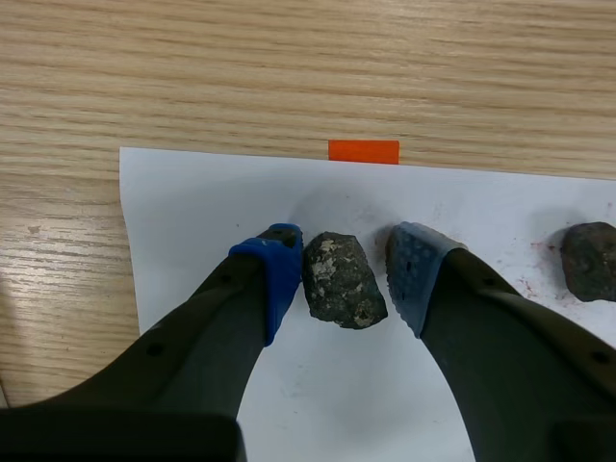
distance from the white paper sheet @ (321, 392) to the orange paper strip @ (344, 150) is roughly 8.8 centimeters
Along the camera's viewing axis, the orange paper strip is 10.7 centimeters out.
